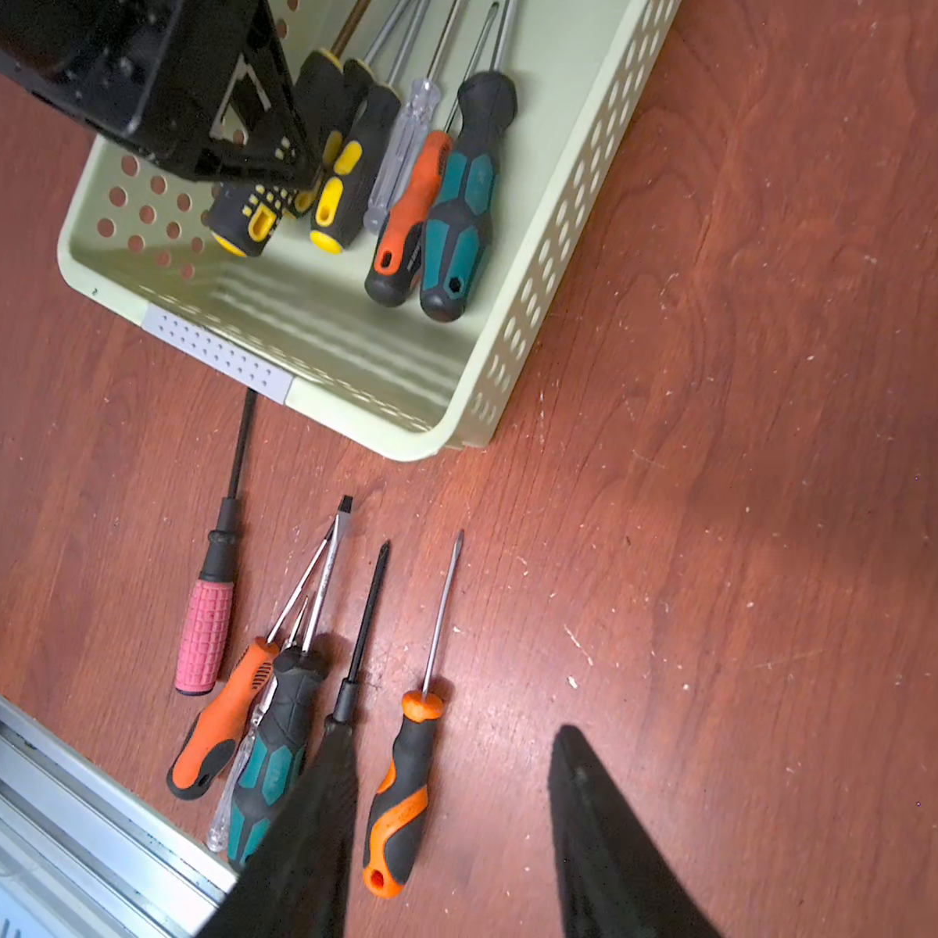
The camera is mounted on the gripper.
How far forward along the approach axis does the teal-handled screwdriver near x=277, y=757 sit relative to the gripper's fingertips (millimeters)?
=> 105 millimeters.
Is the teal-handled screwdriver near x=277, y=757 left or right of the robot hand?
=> Left.
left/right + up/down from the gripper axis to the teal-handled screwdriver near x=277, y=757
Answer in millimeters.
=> Left 91 millimeters, down 144 millimeters.
